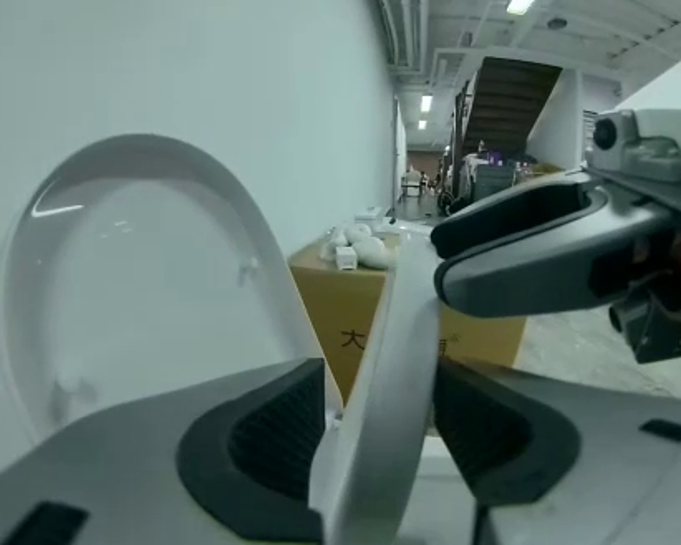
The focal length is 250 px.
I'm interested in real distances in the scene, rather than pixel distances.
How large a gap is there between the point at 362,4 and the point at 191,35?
74.22 inches

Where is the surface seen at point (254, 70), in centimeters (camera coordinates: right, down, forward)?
(-25.9, -54.3, 55.0)

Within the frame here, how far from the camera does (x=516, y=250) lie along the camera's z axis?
3.27 inches

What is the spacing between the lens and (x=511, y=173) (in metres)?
2.66

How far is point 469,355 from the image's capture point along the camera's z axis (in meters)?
0.74

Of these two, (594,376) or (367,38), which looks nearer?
(594,376)

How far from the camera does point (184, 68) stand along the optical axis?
0.36 metres

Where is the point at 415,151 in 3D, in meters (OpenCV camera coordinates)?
(1.731, -2.862, 5.288)

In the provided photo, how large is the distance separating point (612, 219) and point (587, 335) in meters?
1.97

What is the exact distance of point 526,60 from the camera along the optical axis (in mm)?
1990

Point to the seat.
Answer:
(400,386)

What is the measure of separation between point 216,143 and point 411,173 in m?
5.71

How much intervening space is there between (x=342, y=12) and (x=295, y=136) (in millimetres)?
1013

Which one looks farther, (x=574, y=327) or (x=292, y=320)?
(x=574, y=327)

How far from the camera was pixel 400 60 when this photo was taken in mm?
2597

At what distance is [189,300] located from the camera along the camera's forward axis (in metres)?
0.27

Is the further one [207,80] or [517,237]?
[207,80]

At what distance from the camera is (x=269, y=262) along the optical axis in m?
0.39
